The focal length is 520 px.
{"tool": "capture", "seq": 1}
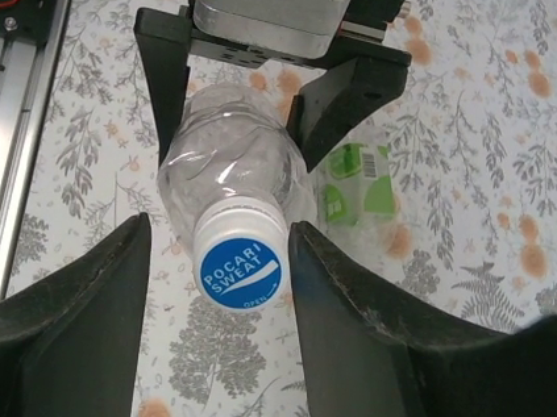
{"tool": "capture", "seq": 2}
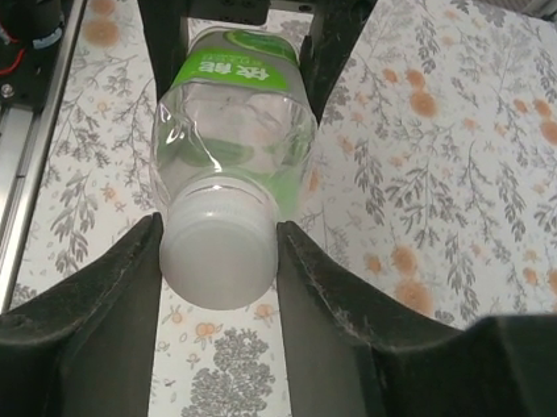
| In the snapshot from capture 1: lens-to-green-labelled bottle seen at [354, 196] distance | 52 centimeters |
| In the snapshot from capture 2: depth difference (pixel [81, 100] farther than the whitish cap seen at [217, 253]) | 37 centimeters |
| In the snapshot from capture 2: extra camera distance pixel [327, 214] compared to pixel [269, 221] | 41 centimeters |
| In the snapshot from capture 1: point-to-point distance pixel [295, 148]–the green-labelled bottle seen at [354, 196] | 30 centimeters |
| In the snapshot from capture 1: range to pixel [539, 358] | 4 centimeters |
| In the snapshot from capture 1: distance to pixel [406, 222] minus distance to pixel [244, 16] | 45 centimeters |
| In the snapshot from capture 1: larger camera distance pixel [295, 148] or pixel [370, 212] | pixel [370, 212] |
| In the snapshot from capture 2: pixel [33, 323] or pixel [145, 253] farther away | pixel [145, 253] |
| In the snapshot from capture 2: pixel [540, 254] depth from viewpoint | 64 centimeters |
